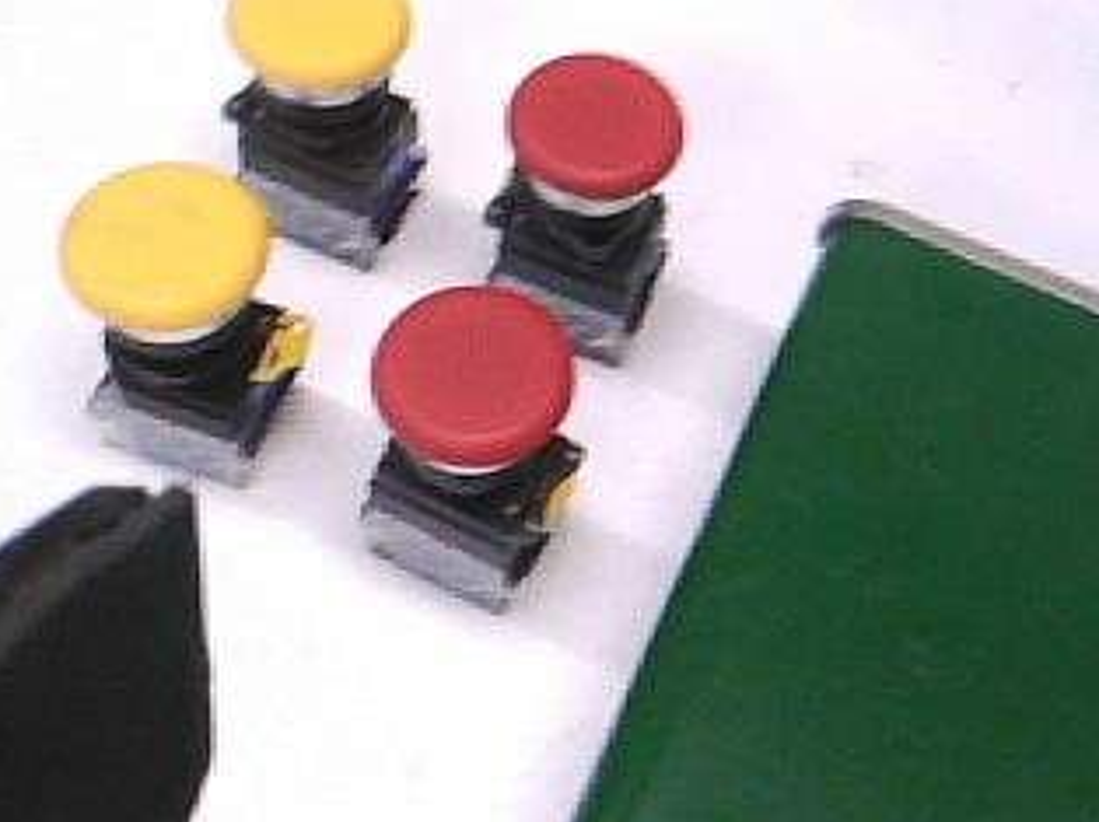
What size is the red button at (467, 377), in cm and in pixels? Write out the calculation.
Real span ≈ 3.7 cm
Edges: (372, 377), (572, 377)
Span in pixels = 572 - 372 = 200 px
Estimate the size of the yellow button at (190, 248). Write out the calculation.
Real span ≈ 3.7 cm
Edges: (61, 248), (267, 248)
Span in pixels = 267 - 61 = 206 px
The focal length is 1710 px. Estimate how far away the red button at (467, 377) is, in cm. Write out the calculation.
Distance from the camera = focal length * real span / span in pixels = 1710 * 3.7 / 200 = 31.6 cm
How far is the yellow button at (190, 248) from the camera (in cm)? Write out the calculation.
Distance from the camera = focal length * real span / span in pixels = 1710 * 3.7 / 206 = 30.7 cm
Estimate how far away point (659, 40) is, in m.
0.474
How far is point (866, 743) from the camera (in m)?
0.300
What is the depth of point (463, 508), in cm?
34.3
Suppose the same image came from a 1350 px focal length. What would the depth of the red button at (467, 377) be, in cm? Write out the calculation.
Distance from the camera = focal length * real span / span in pixels = 1350 * 3.7 / 200 = 25.0 cm
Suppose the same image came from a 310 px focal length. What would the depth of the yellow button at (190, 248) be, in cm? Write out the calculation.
Distance from the camera = focal length * real span / span in pixels = 310 * 3.7 / 206 = 5.6 cm
